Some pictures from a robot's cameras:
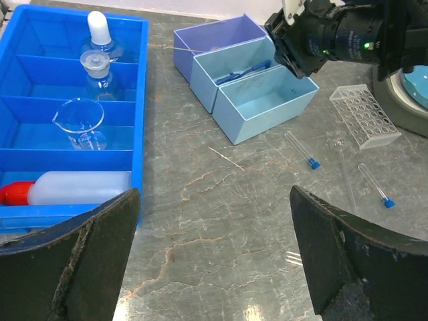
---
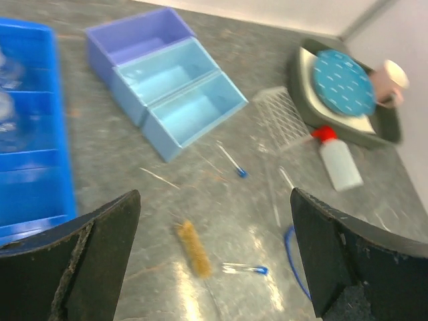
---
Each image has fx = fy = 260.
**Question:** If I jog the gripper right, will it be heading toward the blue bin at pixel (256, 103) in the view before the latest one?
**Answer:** yes

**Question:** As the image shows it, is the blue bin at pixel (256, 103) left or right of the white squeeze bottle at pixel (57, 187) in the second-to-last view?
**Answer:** right

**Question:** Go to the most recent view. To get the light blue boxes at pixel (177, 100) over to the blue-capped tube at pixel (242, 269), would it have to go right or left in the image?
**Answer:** right

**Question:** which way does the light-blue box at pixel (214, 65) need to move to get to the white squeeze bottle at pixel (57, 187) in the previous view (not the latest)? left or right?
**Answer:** left

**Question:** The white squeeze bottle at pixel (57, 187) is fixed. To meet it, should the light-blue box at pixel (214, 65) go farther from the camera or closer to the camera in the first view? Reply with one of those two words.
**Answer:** closer

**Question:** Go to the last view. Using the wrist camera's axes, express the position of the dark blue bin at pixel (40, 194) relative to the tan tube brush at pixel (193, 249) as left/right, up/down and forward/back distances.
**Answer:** left 19.8 centimeters, then up 8.9 centimeters, then back 4.9 centimeters

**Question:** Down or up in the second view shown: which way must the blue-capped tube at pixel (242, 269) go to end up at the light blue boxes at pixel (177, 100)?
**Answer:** up

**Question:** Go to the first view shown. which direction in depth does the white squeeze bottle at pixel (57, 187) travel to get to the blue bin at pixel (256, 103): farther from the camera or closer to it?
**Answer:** farther

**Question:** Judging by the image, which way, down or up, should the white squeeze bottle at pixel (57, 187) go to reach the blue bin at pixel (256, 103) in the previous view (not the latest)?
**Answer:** up

